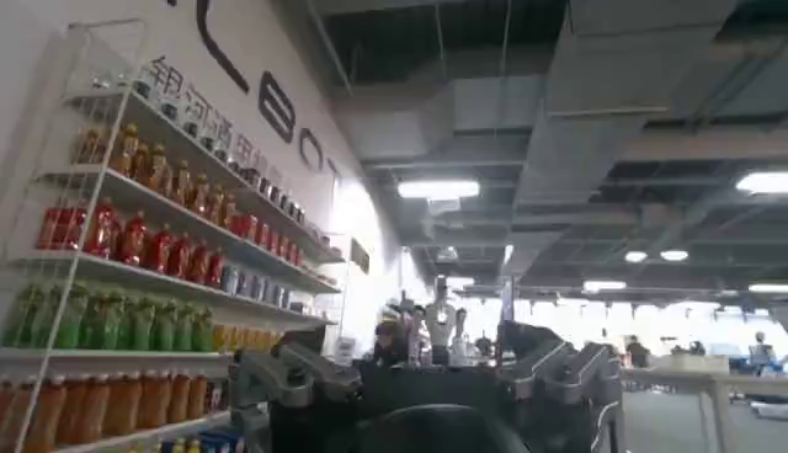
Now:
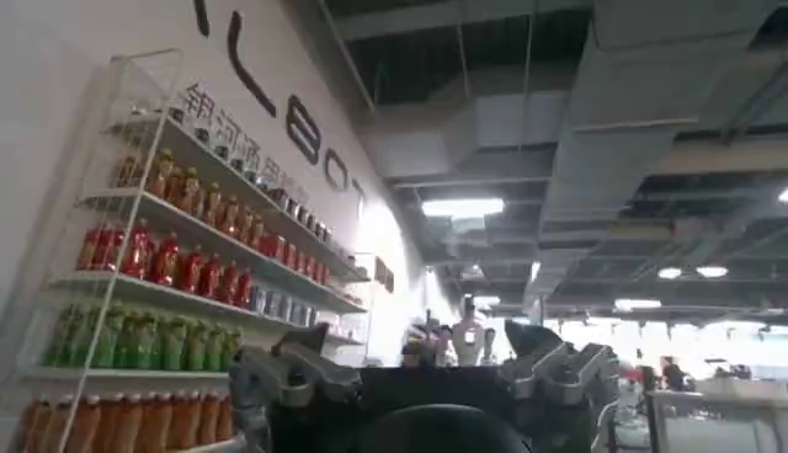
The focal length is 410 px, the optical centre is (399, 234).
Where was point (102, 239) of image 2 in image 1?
[63, 217]
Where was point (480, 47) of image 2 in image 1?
[458, 28]
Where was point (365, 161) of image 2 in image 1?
[340, 141]
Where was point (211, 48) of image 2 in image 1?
[178, 19]
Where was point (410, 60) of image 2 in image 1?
[388, 39]
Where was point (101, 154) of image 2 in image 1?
[60, 128]
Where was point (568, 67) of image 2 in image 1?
[545, 51]
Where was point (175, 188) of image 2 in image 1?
[141, 166]
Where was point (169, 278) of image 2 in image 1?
[136, 258]
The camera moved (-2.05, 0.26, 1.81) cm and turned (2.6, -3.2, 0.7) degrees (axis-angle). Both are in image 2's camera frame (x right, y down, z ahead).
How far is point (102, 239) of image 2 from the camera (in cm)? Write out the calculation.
In image 1: (63, 217)
Lens distortion: small
Corrected for the turn = (63, 217) rotated by (-2.6, 3.2, -0.7) degrees = (100, 240)
Disparity in x = 100 - 102 = -2 px, too small to triangulate
Depth by eye ≈ 151.3 cm
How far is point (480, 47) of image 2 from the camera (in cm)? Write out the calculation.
In image 1: (458, 28)
Lens distortion: small
Corrected for the turn = (458, 28) rotated by (-2.6, 3.2, -0.7) degrees = (478, 48)
Disparity in x = 478 - 480 = -2 px, too small to triangulate
Depth by eye ≈ 436.9 cm
